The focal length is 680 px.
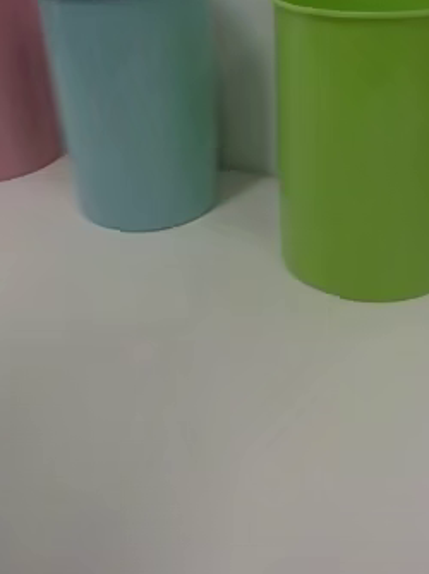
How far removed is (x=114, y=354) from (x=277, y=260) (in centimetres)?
17.9

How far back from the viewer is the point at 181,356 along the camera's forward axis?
0.50m

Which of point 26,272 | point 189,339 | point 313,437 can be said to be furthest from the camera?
point 26,272

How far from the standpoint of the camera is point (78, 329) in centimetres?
53.1

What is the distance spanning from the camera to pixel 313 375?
0.47 m

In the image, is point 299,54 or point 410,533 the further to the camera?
point 299,54

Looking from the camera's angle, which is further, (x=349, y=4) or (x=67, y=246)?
(x=67, y=246)

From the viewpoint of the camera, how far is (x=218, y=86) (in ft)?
2.36

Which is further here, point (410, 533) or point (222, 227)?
point (222, 227)

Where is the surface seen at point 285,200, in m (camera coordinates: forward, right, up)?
(0.553, 0.058, 0.071)

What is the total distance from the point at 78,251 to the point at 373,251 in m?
0.27

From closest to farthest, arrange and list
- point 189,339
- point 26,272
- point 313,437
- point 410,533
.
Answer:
point 410,533 < point 313,437 < point 189,339 < point 26,272

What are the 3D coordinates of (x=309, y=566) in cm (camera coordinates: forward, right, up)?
(35.2, 4.9, -14.3)

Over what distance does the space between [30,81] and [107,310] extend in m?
0.34

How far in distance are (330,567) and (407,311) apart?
0.768 ft

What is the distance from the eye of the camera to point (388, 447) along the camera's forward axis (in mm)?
414

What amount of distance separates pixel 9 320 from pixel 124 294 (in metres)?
0.10

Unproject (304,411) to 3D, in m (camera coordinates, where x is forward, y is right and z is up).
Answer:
(0.444, 0.058, -0.081)

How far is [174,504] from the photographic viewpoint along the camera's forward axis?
38.7 centimetres

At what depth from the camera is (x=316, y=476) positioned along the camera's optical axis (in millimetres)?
399

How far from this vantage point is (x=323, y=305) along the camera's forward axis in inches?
21.31

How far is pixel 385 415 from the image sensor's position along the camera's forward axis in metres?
0.44

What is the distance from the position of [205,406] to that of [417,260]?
20.2 cm
